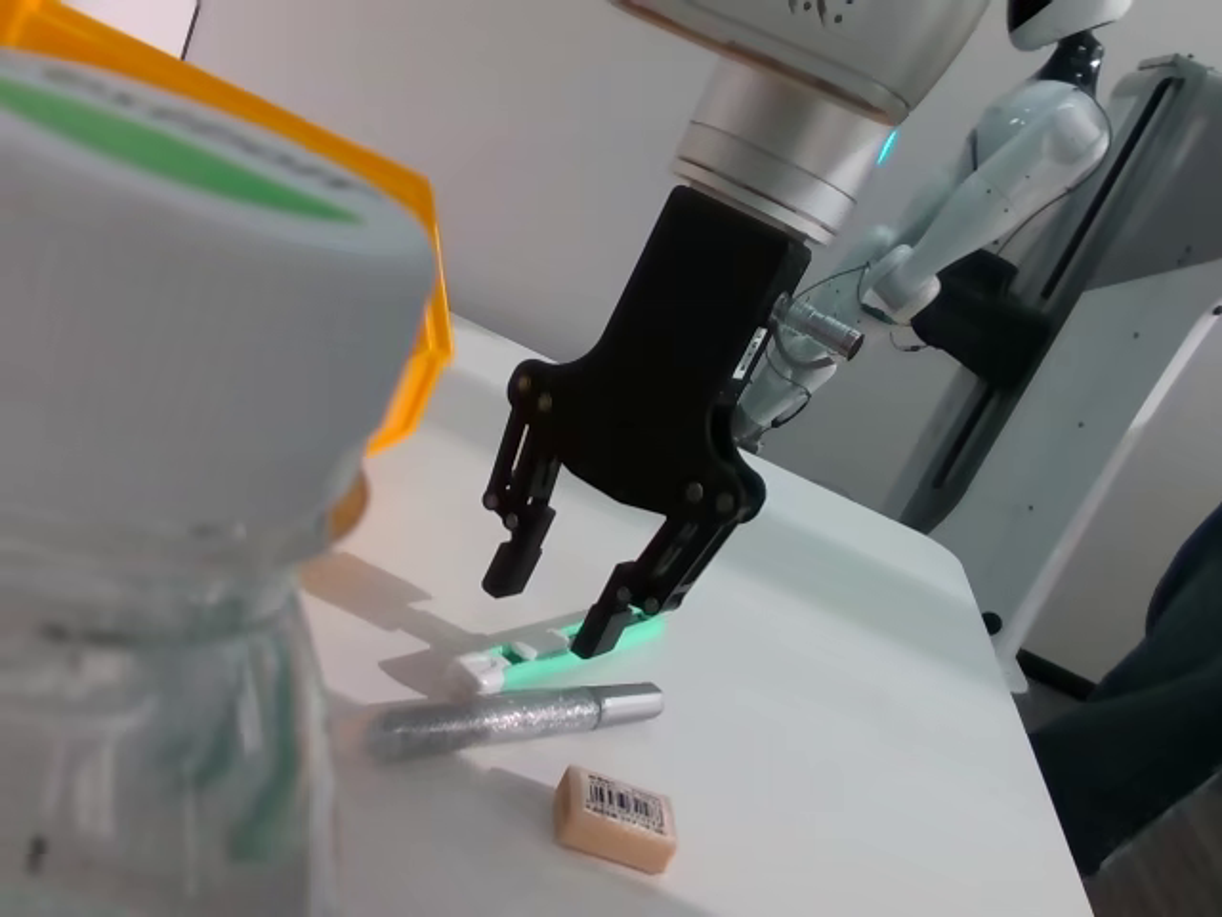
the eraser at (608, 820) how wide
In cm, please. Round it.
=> 2 cm
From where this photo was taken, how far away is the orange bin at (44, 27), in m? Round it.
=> The depth is 0.46 m.
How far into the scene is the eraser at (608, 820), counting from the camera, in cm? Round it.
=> Roughly 32 cm from the viewpoint.
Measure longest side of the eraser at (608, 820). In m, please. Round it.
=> 0.04 m, roughly.
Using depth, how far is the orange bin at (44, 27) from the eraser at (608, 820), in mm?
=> Roughly 372 mm.
